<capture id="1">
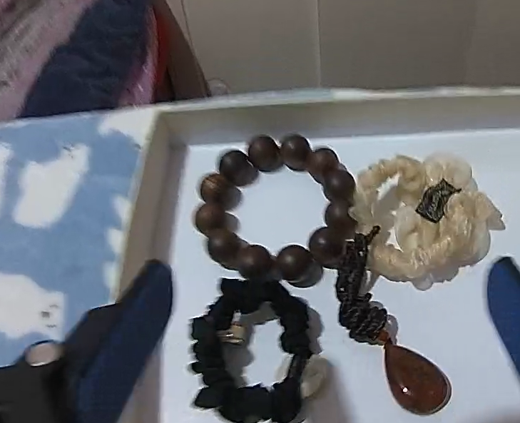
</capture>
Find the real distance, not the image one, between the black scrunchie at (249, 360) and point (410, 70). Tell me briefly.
The distance is about 104.2 cm.
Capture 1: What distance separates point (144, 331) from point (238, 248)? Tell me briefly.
Somewhere around 13.2 cm.
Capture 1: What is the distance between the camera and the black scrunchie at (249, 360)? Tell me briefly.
I'd estimate 20.9 cm.
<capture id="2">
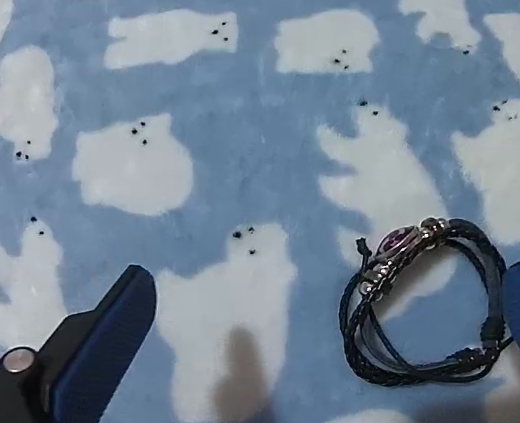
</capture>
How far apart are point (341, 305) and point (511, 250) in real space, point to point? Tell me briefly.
Around 7.9 cm, point to point.
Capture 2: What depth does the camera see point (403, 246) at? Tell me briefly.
15.5 cm or so.
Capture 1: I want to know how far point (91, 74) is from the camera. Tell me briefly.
Around 72.5 cm.
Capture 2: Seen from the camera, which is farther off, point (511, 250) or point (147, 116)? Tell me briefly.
Point (147, 116), by depth.
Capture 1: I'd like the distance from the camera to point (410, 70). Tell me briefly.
Roughly 106.4 cm.
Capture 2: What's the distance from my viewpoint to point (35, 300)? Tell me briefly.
Approximately 16.7 cm.
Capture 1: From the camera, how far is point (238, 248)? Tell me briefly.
Point (238, 248) sits about 22.8 cm away.
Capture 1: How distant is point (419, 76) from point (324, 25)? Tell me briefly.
Roughly 30.8 cm in a straight line.
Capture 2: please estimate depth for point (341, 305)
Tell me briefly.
Roughly 16.3 cm from the viewpoint.
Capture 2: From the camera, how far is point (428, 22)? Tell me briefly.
It's 22.5 cm away.
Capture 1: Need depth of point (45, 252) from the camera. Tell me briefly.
25.3 cm or so.
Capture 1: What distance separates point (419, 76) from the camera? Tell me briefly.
107.7 cm.
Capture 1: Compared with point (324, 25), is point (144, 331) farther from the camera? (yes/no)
no
